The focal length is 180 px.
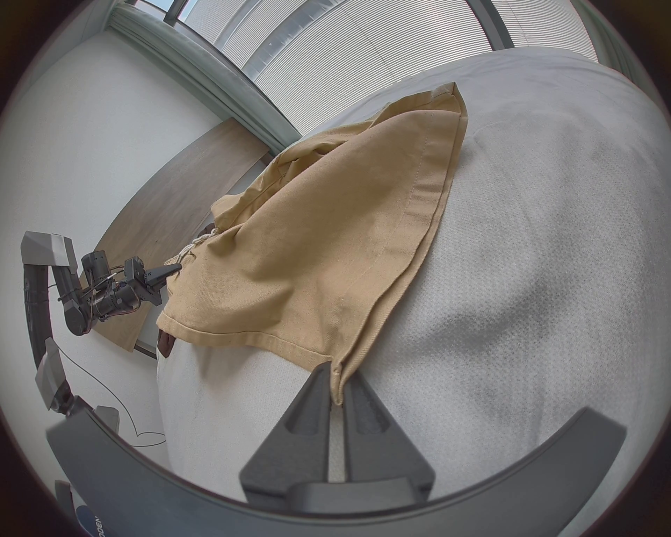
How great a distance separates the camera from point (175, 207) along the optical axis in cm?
71.7

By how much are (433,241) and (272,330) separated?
11.8cm

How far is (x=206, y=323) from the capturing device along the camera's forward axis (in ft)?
0.343

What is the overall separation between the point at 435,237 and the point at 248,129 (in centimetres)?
149.4

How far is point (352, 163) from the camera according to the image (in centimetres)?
10.5

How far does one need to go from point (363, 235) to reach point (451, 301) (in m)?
0.064

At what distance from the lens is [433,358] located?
0.202ft

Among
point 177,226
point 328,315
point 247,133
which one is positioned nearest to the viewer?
point 328,315

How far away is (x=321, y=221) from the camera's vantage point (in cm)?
11.6

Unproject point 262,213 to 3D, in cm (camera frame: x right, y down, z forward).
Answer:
(-5.0, -3.9, 11.8)

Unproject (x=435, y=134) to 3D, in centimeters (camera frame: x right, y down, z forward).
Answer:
(6.8, -9.1, 9.6)

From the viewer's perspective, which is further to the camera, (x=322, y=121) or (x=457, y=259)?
(x=322, y=121)

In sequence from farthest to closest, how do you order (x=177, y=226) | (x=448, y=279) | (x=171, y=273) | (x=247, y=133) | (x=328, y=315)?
(x=247, y=133)
(x=177, y=226)
(x=171, y=273)
(x=328, y=315)
(x=448, y=279)

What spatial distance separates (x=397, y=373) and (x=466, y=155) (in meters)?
0.146

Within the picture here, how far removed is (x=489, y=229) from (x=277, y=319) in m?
0.139

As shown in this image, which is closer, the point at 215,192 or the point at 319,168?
the point at 319,168

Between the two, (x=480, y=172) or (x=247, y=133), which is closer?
(x=480, y=172)

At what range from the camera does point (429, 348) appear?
0.212 ft

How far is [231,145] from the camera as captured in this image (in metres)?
0.960

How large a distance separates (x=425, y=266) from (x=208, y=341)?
0.145 m

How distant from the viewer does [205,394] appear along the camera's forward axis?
0.145 m

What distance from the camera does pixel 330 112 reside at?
3.018 feet

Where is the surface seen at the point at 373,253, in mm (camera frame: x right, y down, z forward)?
(22, -9, 101)
